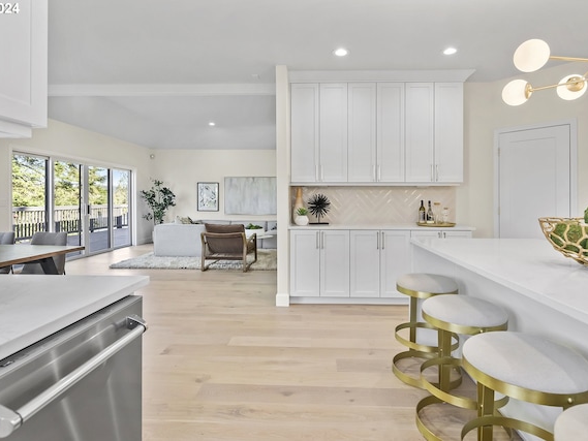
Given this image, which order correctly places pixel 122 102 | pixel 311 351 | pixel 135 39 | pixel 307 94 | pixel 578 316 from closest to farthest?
1. pixel 578 316
2. pixel 311 351
3. pixel 135 39
4. pixel 307 94
5. pixel 122 102

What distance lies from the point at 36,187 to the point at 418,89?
246 inches

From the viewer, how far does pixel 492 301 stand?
1980 millimetres

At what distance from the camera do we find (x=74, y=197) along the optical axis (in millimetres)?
6919

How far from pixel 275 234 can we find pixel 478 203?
14.6 ft

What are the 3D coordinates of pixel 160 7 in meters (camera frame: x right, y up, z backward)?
(-1.04, 1.66, -2.74)

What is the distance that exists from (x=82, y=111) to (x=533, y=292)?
7.22 m

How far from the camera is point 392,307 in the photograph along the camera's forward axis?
12.4 ft

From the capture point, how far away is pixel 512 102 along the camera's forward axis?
2118 millimetres

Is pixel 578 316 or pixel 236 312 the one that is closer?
pixel 578 316

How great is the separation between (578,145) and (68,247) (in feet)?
17.4

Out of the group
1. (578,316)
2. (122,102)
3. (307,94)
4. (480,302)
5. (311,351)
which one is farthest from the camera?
(122,102)

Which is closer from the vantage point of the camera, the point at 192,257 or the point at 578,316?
the point at 578,316

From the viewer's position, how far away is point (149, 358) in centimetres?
253

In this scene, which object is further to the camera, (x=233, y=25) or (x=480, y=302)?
(x=233, y=25)

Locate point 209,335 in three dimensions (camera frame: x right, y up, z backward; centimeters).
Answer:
(-72, -98, -299)

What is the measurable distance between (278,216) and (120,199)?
19.9ft

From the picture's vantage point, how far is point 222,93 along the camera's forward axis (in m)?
4.43

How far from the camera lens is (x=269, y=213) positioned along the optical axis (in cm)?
955

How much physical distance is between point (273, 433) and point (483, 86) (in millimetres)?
4309

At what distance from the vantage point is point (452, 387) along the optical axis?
2.04 meters

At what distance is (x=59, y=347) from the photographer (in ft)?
2.65

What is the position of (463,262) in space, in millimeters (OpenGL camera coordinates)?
(783, -196, -1584)
